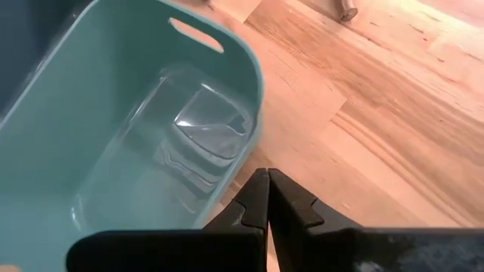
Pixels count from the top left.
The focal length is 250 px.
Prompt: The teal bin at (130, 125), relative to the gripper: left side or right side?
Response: Left.

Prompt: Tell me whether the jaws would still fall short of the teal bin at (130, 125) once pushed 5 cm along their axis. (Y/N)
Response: Y.

